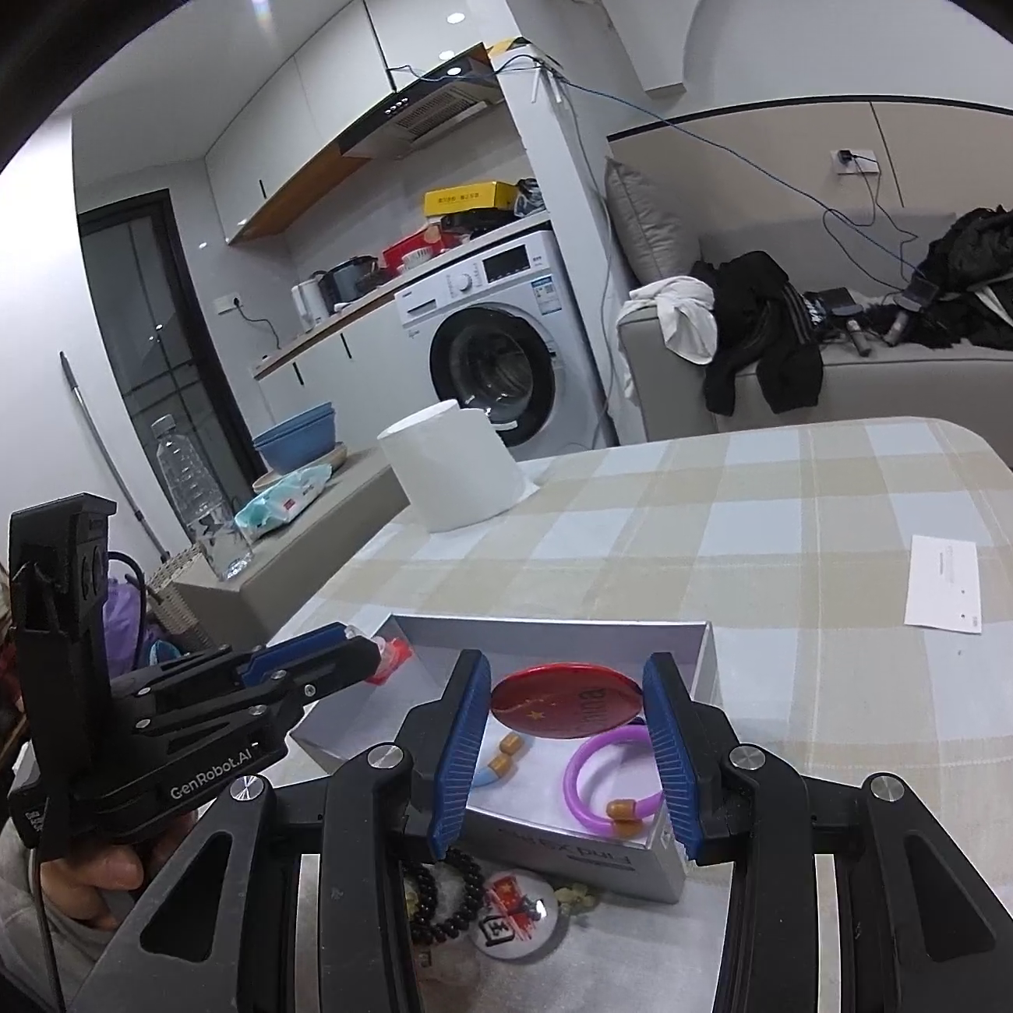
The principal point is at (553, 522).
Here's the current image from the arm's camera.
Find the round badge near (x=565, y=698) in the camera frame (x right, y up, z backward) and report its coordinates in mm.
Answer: (-1, -41, -119)
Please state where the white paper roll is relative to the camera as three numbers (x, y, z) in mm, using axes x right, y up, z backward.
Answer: (-118, 76, -476)
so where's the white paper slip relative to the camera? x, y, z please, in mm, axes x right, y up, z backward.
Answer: (215, -34, -214)
